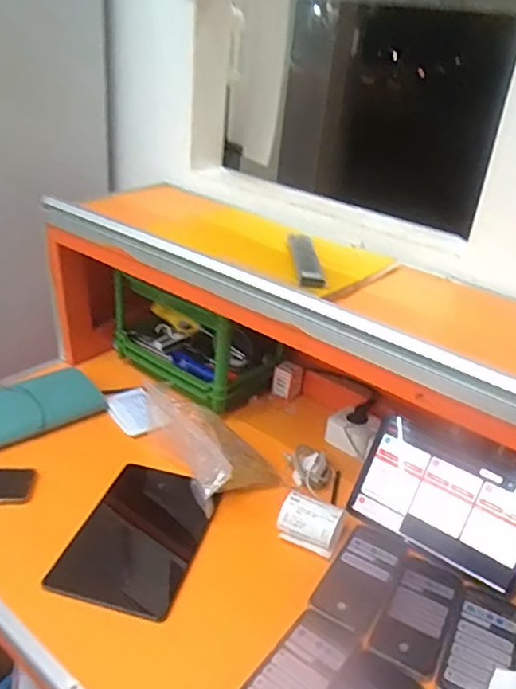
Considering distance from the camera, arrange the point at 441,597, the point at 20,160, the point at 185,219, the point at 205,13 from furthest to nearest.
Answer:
the point at 20,160 → the point at 185,219 → the point at 205,13 → the point at 441,597

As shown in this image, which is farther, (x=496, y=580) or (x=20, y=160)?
(x=20, y=160)

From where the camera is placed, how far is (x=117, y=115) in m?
1.41

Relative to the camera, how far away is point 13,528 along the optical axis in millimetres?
845

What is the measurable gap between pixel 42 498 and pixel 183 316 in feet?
1.71

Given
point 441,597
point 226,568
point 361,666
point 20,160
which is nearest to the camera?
point 361,666

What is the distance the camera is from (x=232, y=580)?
2.876 ft

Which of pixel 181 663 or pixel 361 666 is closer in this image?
pixel 361 666

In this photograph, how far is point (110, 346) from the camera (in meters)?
1.27

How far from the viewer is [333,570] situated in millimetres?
799

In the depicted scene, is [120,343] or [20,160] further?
[20,160]

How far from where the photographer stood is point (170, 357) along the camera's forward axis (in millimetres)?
1154

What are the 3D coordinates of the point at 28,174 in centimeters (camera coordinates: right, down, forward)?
(-56.9, -41.9, 150.6)

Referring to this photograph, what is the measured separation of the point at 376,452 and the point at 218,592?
1.017 ft

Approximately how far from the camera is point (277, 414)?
3.857ft

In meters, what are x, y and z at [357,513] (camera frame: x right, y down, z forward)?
(0.153, 0.260, 0.913)

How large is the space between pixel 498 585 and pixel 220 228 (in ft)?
2.88

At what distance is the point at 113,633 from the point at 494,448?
60.8cm

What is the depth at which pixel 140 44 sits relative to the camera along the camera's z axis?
137.3 centimetres

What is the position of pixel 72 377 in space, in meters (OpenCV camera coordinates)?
(-0.356, 0.065, 1.154)

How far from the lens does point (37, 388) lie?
1.14 metres

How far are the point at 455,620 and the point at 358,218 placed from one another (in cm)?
69.5

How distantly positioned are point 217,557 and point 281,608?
0.388ft
